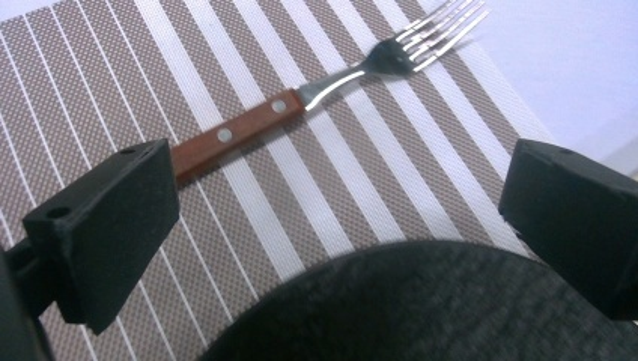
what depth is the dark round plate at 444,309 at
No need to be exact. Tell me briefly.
About 122 millimetres.
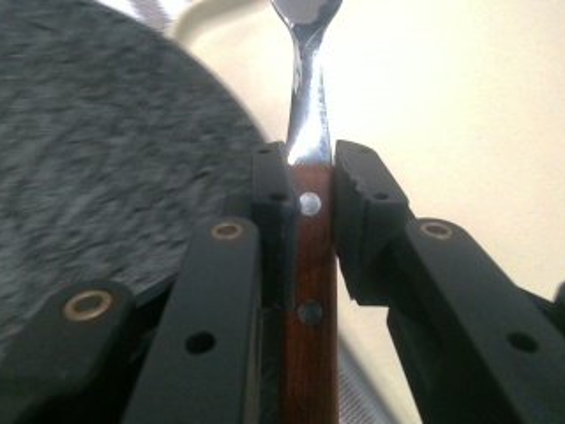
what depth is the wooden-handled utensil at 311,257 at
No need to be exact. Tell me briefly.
About 99 millimetres.
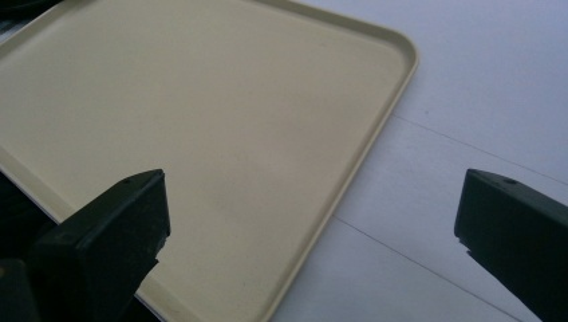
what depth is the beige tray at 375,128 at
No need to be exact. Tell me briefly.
About 222 millimetres.
